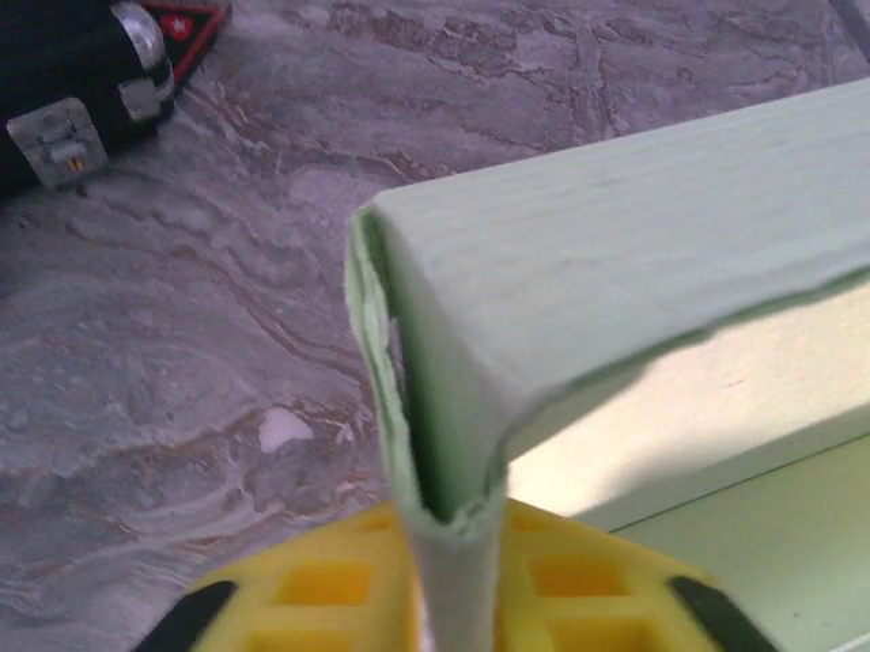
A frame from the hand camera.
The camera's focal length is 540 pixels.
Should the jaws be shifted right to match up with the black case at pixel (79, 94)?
No.
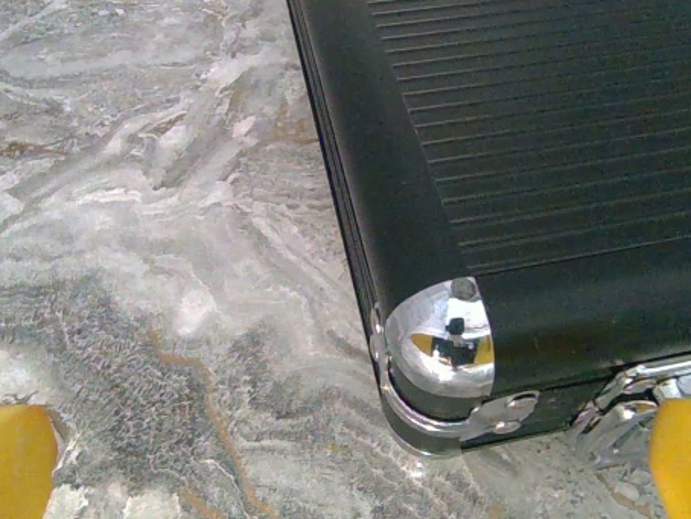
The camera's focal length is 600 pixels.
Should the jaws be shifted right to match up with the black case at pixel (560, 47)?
Yes.
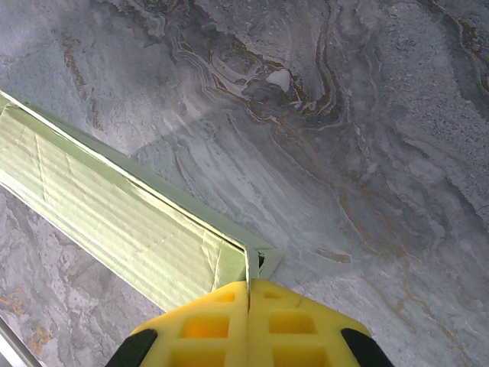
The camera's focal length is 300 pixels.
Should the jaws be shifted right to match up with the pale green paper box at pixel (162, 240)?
No.
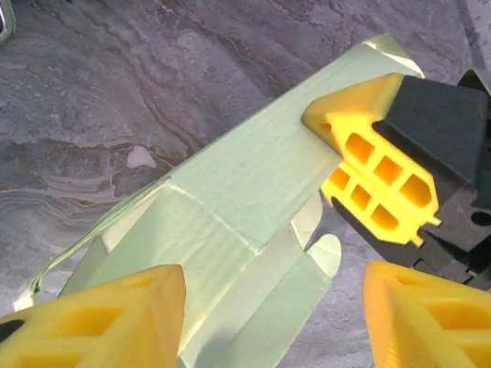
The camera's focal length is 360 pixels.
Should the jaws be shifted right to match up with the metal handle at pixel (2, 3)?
No.
